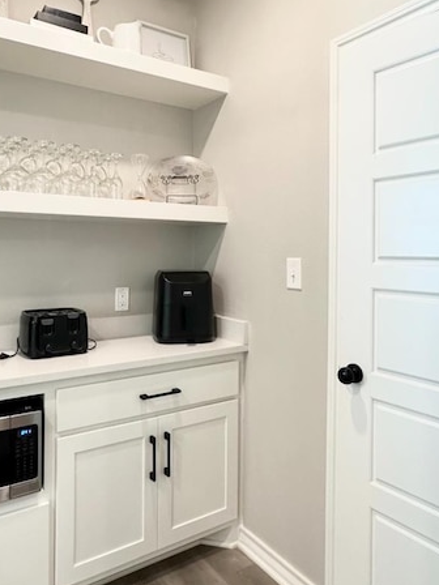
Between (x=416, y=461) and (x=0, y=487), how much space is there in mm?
1356

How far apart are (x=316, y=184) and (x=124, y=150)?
3.35 ft

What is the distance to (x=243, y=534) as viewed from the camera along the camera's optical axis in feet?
7.53

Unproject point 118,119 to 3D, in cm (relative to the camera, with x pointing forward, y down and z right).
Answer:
(224, -87, -51)

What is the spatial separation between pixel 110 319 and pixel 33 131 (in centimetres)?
94

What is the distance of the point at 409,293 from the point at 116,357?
3.69 feet

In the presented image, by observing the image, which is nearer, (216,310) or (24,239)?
(24,239)

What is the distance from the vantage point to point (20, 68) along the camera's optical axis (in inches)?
74.5

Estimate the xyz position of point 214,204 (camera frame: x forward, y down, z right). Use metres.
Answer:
(2.37, -0.46, -0.03)

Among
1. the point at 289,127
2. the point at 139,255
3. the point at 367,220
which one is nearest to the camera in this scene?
the point at 367,220

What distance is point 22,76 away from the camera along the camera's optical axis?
1.96 meters

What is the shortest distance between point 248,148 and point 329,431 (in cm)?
124

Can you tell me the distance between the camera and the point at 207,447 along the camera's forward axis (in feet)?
7.06

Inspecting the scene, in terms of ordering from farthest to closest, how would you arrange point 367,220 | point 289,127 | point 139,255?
point 139,255 > point 289,127 > point 367,220

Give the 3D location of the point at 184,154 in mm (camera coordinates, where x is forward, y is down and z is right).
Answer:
(2496, -763, -194)

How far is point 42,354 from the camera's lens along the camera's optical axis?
73.0 inches

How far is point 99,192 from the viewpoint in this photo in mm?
2153

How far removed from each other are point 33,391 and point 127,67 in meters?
1.36

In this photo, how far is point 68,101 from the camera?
209cm

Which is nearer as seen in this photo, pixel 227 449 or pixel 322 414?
pixel 322 414

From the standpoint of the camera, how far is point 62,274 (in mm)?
2136

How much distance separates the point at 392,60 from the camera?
147cm

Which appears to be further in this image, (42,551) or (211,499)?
(211,499)
